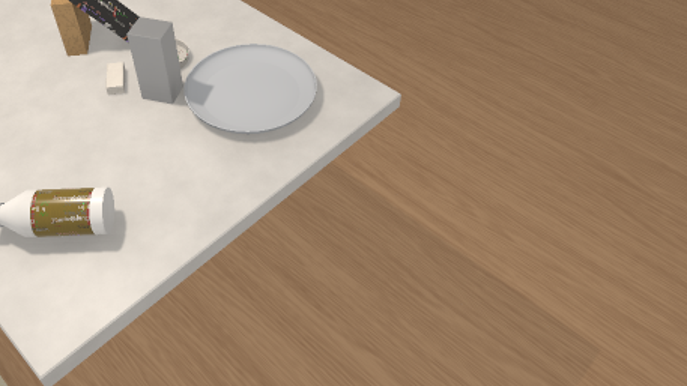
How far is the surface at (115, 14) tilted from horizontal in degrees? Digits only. 50
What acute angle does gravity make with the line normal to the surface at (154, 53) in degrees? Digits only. 90
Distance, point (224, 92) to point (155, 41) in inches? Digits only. 6
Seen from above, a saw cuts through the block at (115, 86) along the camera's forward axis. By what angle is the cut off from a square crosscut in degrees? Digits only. 77
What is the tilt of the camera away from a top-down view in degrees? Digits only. 39
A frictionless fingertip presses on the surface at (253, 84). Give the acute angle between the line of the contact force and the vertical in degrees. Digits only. 0
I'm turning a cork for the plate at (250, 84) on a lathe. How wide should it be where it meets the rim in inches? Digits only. 8
